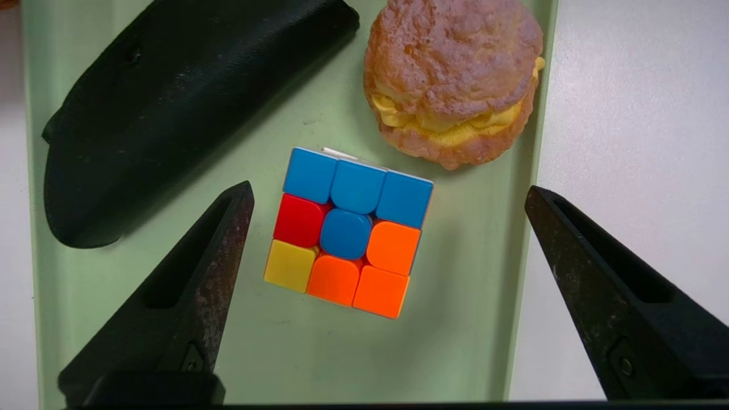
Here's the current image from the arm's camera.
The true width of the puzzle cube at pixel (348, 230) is 55 millimetres.
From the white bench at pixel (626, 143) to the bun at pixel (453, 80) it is 109 millimetres.
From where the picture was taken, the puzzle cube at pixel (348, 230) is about 141 millimetres away.
